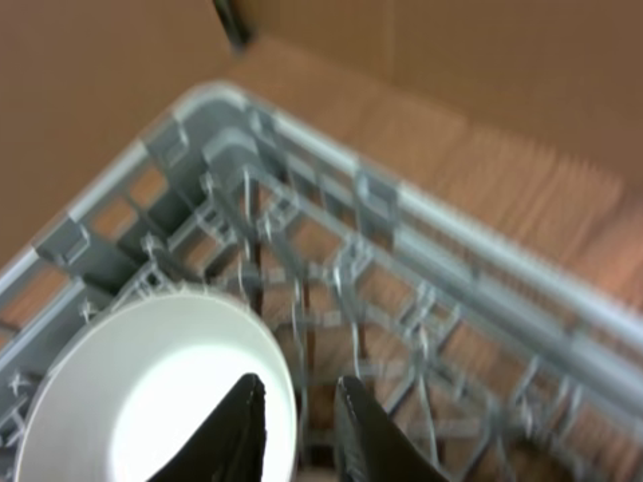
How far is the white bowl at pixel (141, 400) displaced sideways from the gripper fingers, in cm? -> left by 8.0
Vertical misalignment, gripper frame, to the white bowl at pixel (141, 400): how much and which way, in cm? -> down by 9.4
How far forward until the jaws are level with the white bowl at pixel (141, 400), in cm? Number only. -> 9.3
